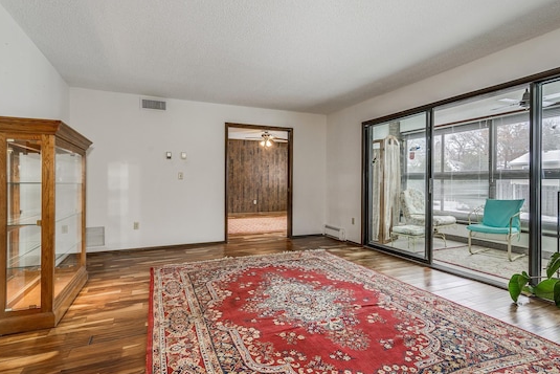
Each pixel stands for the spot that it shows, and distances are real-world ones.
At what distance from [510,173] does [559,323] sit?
2635mm

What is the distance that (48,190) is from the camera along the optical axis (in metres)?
2.34

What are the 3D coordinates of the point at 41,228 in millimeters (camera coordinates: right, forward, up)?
(-1828, 2336, -322)

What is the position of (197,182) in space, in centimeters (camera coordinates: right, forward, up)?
(-139, 506, 7)

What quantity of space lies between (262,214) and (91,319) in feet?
25.1

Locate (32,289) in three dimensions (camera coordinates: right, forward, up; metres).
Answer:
(-1.87, 2.30, -0.78)

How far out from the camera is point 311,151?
5.96 meters

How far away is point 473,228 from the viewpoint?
14.4ft

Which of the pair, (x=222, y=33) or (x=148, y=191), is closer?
(x=222, y=33)

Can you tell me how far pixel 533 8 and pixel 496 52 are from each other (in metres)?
0.81

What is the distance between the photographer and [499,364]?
66.1 inches

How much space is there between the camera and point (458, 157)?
477cm

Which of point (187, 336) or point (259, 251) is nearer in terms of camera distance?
point (187, 336)

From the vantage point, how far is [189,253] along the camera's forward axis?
4508mm

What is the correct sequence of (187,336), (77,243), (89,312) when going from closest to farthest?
1. (187,336)
2. (89,312)
3. (77,243)

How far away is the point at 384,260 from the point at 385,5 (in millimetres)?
3095

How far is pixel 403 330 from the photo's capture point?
207 centimetres

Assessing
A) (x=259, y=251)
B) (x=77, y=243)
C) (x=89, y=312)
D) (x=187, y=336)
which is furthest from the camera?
(x=259, y=251)

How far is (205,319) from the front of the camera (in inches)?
90.5

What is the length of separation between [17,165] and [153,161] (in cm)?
244

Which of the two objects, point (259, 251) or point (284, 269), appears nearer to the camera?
point (284, 269)

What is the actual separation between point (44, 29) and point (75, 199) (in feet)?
5.22

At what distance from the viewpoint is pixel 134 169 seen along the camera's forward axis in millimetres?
4672
